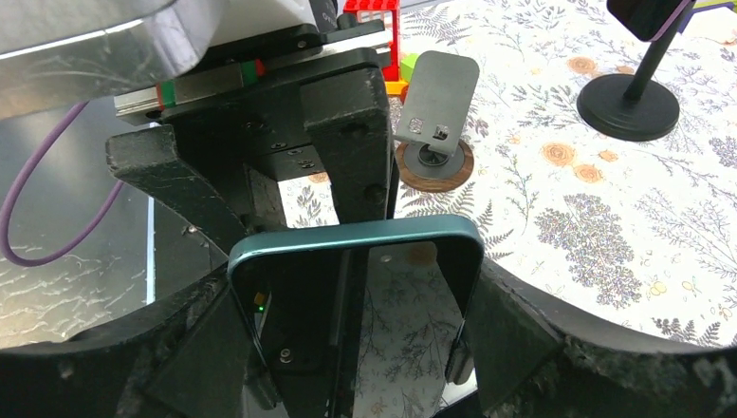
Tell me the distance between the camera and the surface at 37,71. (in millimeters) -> It's 58 mm away.
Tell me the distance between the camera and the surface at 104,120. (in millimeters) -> It's 588 mm away.
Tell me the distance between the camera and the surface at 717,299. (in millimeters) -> It's 369 mm away.
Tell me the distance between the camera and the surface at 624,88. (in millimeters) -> It's 519 mm away.
